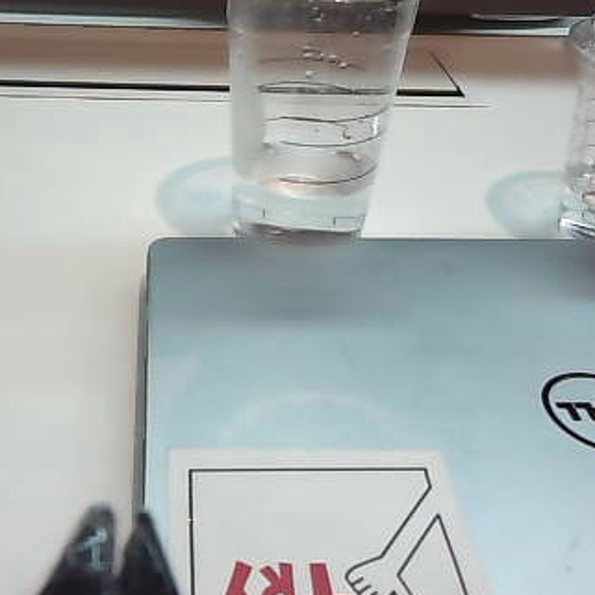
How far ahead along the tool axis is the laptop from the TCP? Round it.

about 18 cm

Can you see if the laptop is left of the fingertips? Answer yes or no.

no

